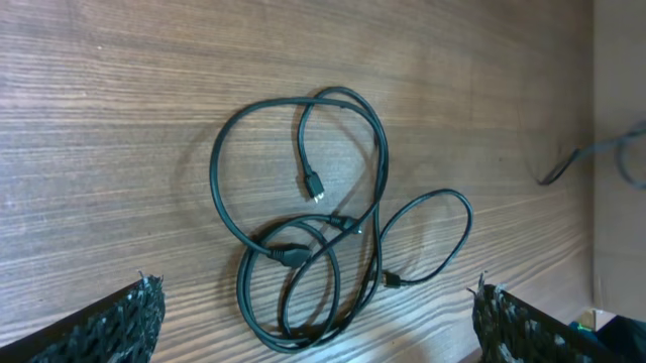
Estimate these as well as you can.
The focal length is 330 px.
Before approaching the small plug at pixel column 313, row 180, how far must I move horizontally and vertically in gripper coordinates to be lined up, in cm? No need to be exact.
It's 1 centimetre left and 6 centimetres down in the gripper's frame.
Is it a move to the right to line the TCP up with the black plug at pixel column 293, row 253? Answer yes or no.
no
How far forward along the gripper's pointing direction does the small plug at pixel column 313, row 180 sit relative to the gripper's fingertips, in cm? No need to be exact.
That'd be 20 centimetres.
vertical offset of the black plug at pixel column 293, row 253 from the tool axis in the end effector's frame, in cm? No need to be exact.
Go 10 centimetres down.
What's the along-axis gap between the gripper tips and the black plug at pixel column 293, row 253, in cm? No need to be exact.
Something like 15 centimetres.
